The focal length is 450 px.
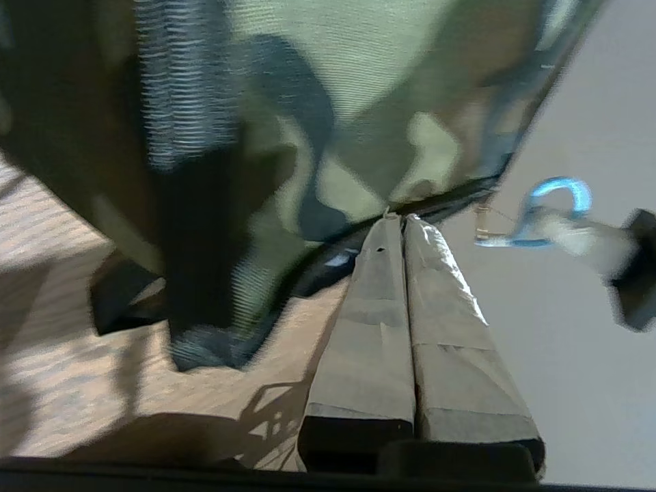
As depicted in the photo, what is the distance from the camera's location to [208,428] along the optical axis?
1.954ft

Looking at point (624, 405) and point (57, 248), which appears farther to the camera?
point (624, 405)

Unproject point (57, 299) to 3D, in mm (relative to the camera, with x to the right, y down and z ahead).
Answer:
(-196, 39, 334)

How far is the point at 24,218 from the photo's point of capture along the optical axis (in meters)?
0.290

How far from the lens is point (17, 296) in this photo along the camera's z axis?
12.22 inches

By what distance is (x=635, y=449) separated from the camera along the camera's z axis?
2.280ft

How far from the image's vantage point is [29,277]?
0.311m

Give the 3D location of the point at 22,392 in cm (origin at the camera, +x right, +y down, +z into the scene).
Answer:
(-23.2, 11.2, 35.0)

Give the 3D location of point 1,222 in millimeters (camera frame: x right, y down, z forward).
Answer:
(-197, -14, 281)

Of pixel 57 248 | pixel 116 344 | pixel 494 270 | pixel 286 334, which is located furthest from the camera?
pixel 494 270

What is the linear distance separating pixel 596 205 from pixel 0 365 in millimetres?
747

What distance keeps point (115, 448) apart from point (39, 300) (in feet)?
0.738

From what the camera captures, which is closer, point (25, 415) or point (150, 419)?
point (25, 415)

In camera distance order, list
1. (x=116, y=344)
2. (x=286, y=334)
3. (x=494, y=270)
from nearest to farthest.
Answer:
(x=116, y=344) → (x=286, y=334) → (x=494, y=270)

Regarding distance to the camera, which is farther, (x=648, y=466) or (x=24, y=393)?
(x=648, y=466)

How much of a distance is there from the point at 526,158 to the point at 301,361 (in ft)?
1.651

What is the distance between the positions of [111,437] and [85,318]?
0.165 meters

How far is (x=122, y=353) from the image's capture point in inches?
16.07

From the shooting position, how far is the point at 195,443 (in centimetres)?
58.7

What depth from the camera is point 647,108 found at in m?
0.592

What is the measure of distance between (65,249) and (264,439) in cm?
55.3

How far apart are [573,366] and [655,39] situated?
0.513 m

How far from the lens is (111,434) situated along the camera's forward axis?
45.3 cm
